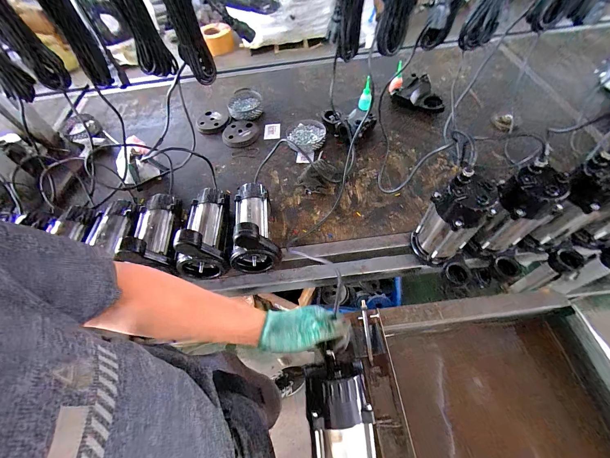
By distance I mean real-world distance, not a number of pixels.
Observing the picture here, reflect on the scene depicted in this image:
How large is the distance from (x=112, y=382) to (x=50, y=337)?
0.06 m

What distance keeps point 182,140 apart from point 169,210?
0.46 m

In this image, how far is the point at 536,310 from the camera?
0.62 m

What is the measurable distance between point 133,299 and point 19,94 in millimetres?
659

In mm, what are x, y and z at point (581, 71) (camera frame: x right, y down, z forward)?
(1274, -725, 1250)

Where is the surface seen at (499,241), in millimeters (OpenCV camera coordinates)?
(438, 28, 611)

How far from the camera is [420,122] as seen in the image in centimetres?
98.4

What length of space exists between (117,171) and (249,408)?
79.3 cm

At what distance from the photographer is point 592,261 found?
84.5 centimetres

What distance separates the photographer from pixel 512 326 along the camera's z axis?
0.66 metres

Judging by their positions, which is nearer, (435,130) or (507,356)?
(507,356)

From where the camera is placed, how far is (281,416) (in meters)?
1.22

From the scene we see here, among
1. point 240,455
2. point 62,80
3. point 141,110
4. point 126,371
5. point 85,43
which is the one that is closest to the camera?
point 126,371

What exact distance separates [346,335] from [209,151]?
82.0 centimetres

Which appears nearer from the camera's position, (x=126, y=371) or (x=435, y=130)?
(x=126, y=371)

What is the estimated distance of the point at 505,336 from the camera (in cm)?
66.5

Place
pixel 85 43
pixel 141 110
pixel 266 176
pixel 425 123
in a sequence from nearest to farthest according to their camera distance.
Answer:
pixel 85 43
pixel 266 176
pixel 425 123
pixel 141 110

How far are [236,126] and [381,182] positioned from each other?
56.5cm

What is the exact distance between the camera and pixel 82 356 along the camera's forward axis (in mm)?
214

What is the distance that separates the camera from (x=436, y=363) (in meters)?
0.73

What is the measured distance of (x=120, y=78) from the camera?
478 millimetres

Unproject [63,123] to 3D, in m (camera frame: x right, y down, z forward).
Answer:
(-0.944, -0.412, 1.058)

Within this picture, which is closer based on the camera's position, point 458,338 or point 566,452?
point 566,452
